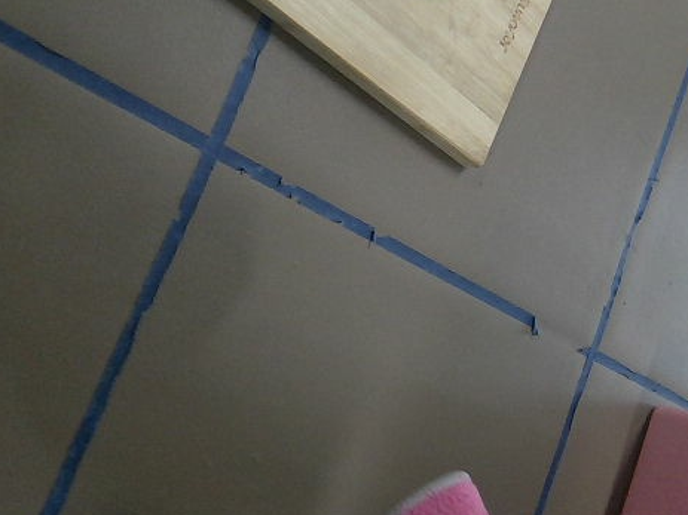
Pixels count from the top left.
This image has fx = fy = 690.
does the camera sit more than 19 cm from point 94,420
Yes
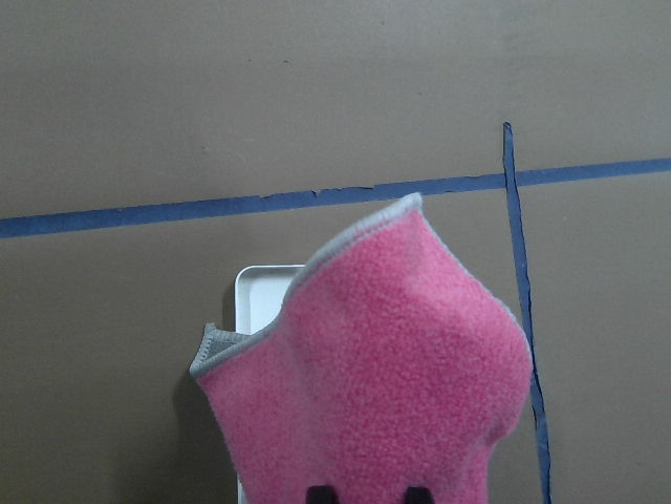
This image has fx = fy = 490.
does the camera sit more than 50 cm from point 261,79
No
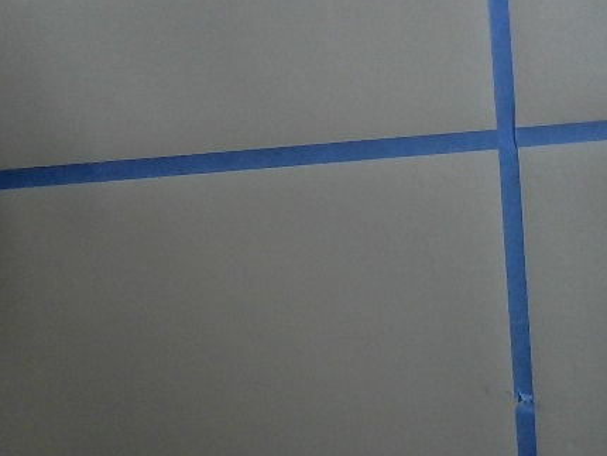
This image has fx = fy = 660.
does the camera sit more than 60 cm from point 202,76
No
